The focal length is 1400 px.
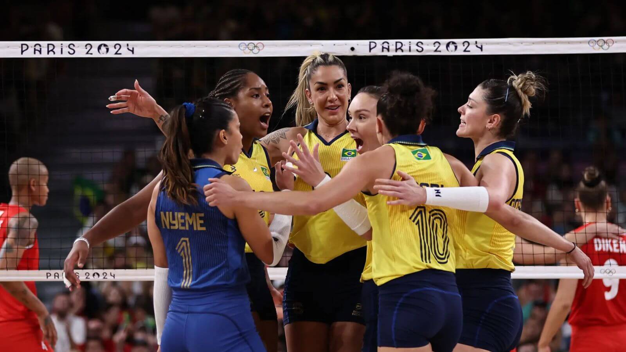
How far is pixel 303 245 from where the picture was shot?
8.98 meters

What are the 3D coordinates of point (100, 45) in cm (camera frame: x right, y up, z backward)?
(-160, 98, -1050)

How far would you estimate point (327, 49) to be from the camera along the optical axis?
10578mm

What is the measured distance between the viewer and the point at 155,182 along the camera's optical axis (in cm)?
891

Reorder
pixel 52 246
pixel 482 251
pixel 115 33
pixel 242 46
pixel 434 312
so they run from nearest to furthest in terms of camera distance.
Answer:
pixel 434 312 → pixel 482 251 → pixel 242 46 → pixel 52 246 → pixel 115 33

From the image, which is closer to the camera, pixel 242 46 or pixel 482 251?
pixel 482 251

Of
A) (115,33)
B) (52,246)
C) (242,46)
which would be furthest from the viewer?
(115,33)

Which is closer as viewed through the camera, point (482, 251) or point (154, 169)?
point (482, 251)

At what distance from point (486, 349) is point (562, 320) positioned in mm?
3859

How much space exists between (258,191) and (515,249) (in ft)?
13.3

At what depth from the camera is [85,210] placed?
2028cm

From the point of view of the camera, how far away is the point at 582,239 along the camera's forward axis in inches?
456

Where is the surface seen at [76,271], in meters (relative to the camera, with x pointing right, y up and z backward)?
(-1.67, -0.67, -9.87)

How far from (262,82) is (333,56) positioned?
617 millimetres

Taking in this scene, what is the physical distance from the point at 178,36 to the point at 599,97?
23.7ft

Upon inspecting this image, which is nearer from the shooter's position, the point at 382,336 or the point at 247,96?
the point at 382,336

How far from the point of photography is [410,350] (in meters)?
6.66

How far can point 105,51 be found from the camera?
1045 cm

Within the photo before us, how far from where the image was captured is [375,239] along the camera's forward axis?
7164 millimetres

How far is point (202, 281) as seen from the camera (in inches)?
264

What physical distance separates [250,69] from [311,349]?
14463 mm

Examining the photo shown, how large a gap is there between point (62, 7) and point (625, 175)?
1016 cm

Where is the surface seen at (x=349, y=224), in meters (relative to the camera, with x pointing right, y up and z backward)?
(0.20, -0.27, -7.61)
